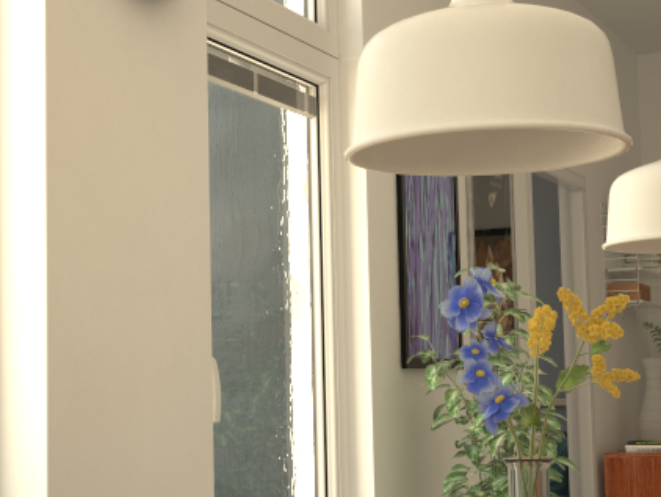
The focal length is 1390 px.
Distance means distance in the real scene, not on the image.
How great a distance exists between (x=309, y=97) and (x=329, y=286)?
577 millimetres

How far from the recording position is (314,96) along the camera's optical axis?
4283 millimetres

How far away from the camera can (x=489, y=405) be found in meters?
1.30

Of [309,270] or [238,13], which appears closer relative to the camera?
[238,13]

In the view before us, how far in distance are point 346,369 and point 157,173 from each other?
4.28 feet

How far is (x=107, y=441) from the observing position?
293 centimetres

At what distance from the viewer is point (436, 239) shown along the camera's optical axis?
4795 millimetres

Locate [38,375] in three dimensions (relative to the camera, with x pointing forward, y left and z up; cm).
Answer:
(276, 59, -26)

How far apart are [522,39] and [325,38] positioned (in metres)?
3.29

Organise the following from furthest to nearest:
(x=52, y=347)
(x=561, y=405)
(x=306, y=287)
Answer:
1. (x=561, y=405)
2. (x=306, y=287)
3. (x=52, y=347)

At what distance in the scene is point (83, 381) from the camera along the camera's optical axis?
9.41 ft

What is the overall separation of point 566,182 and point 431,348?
2.01 m

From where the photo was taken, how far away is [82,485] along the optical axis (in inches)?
112

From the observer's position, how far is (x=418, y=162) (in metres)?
1.24

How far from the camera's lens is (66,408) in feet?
9.21

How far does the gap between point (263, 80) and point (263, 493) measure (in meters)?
1.16

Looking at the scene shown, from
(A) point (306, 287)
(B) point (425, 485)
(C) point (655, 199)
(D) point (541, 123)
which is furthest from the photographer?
(B) point (425, 485)

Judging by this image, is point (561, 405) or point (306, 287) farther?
point (561, 405)

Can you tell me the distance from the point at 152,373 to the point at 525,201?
3018mm

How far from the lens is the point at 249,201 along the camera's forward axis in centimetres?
385

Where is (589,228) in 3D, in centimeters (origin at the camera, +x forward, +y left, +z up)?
(678, -124, 10)

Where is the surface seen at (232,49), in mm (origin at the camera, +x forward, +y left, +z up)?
(3809, 269, 545)

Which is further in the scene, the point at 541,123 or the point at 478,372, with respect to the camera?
the point at 478,372
